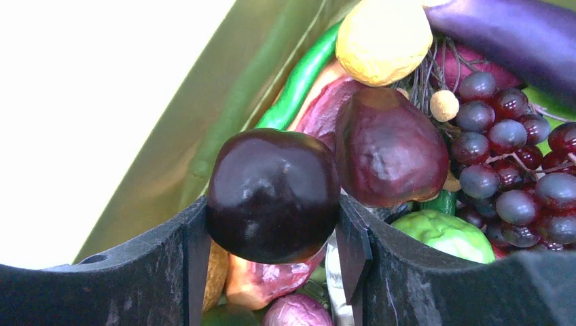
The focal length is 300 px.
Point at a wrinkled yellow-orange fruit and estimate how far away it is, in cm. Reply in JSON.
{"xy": [384, 33], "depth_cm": 18.1}
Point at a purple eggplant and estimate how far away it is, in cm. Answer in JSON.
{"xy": [519, 32], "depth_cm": 18.1}
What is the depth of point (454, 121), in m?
0.188
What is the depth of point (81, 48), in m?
0.307
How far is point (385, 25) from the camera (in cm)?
18.0
